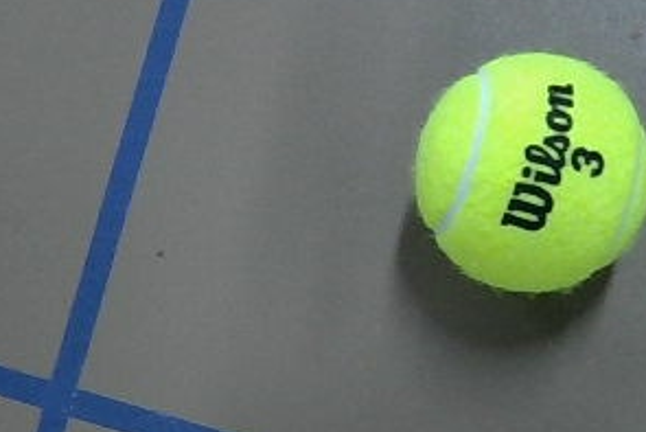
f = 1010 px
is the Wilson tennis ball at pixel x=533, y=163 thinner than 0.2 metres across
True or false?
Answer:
True.
